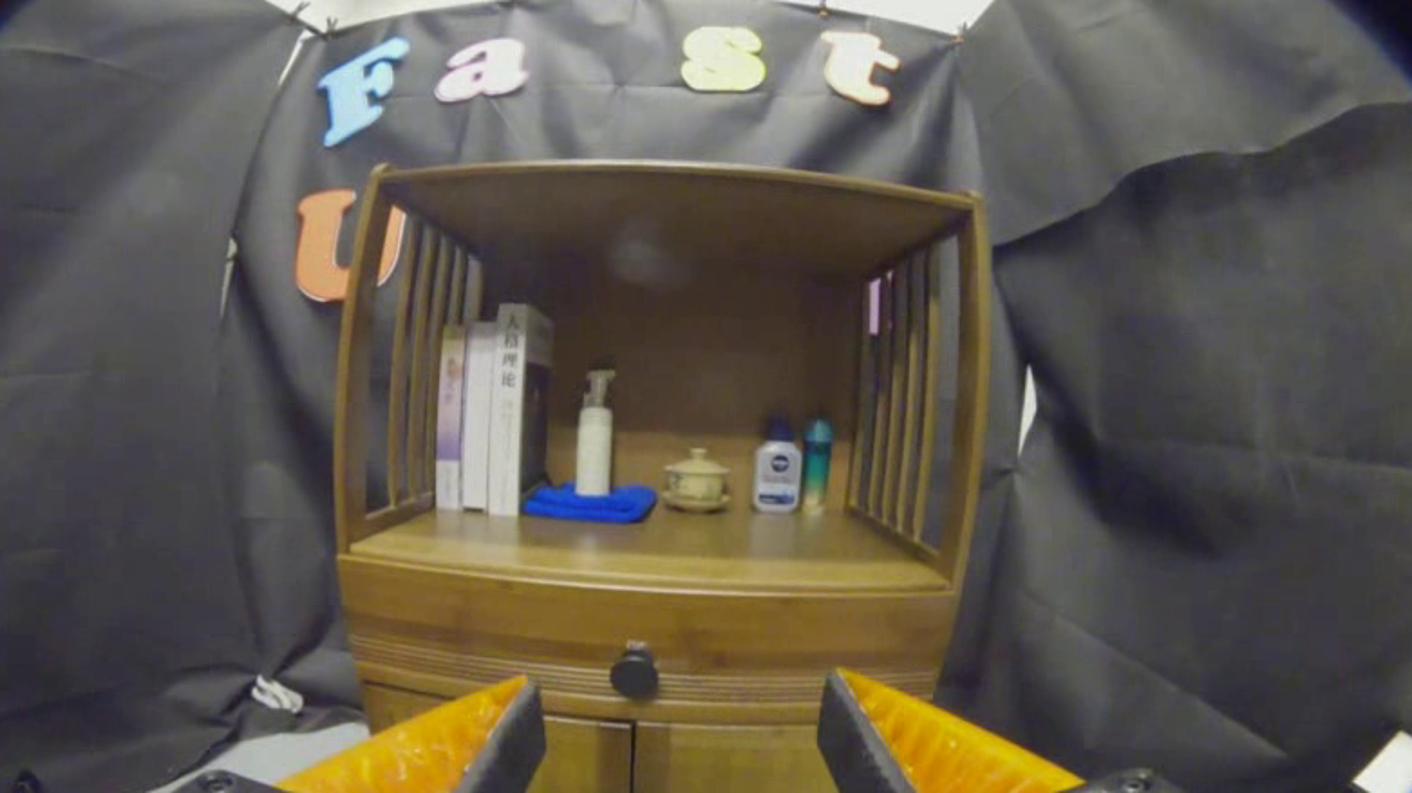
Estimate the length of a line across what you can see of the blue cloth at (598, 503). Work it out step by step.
Real span ≈ 15.3 cm
Edges: (525, 502), (653, 505)
Span in pixels = √((653 − 525)² + (505 − 502)²) = 128 px
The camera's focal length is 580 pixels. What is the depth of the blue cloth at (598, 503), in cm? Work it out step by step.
Depth = focal length × real span ÷ span in pixels = 580 × 15.3 ÷ 128 = 69.3 cm
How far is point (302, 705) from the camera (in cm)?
111.6
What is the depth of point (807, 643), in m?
0.47
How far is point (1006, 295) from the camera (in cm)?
102.7
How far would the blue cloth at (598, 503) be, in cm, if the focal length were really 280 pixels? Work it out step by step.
Depth = focal length × real span ÷ span in pixels = 280 × 15.3 ÷ 128 = 33.5 cm
